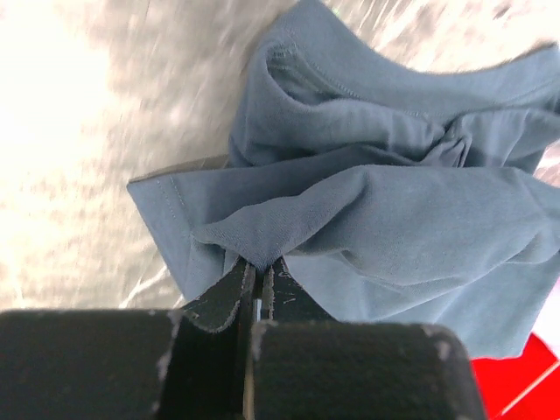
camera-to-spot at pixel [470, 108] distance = 20 cm.
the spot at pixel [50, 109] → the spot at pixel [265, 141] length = 9 cm.
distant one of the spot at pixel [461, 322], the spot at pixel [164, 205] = The spot at pixel [461, 322].
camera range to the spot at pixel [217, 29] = 14 cm.
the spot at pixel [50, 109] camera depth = 14 cm.
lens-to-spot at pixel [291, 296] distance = 9 cm.
